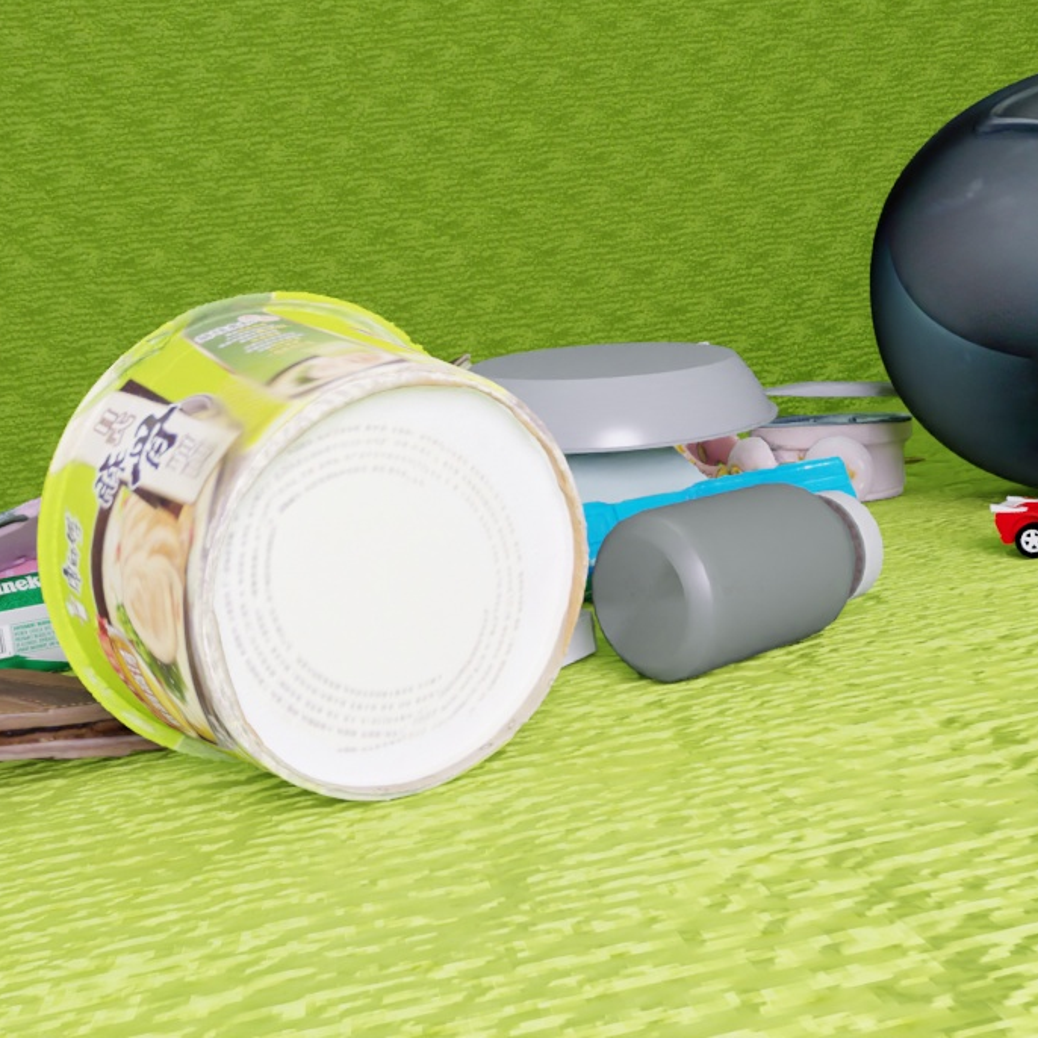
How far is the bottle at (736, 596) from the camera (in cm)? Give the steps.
Endpoints: (595, 615), (876, 521)
Actual size ≈ 10.6 cm
Size in pixels = √((876 − 595)² + (615 − 521)²) = 296 px
Focal length ≈ 1390 px
Distance from the camera = focal length × actual size ÷ size in pixels = 1390 × 10.6 ÷ 296 = 49.8 cm
